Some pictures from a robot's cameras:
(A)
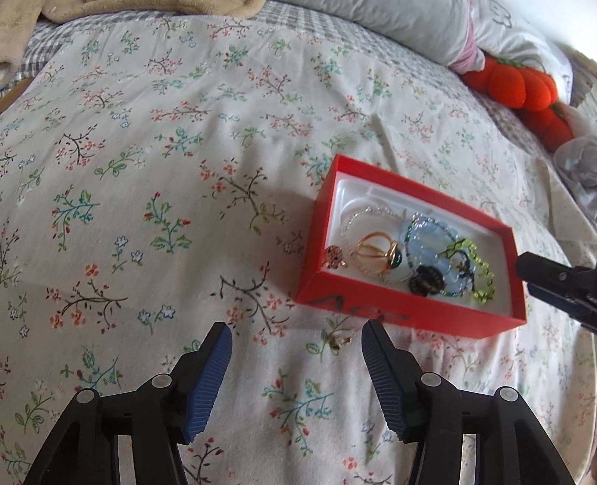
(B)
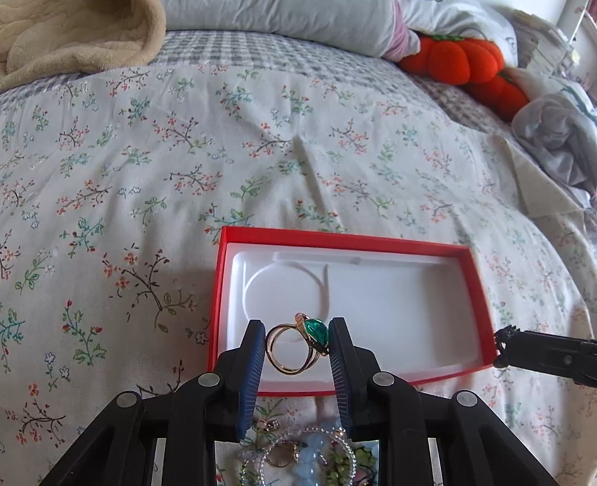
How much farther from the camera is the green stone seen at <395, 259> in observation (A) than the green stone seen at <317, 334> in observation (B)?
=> 4.3 centimetres
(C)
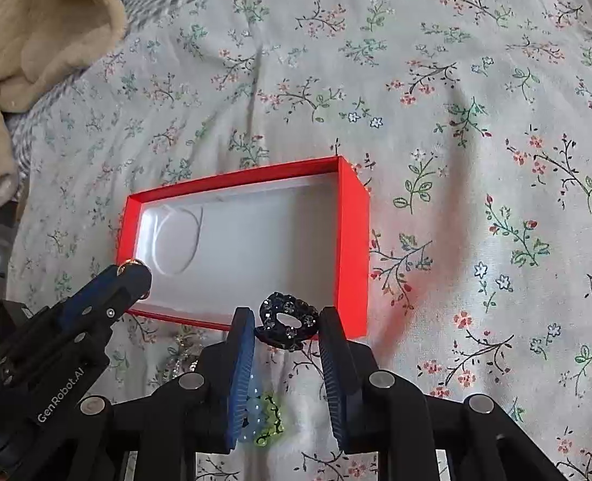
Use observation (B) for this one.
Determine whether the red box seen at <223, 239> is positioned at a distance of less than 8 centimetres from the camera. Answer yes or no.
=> no
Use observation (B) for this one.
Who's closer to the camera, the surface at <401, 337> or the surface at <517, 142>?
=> the surface at <401, 337>
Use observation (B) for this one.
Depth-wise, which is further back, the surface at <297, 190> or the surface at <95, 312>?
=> the surface at <297, 190>
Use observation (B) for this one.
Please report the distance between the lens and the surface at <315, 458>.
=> 14.1 centimetres
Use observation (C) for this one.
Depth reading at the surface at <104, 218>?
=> 33.3 centimetres
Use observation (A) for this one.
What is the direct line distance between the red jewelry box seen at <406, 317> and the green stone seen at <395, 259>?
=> 4.6 centimetres
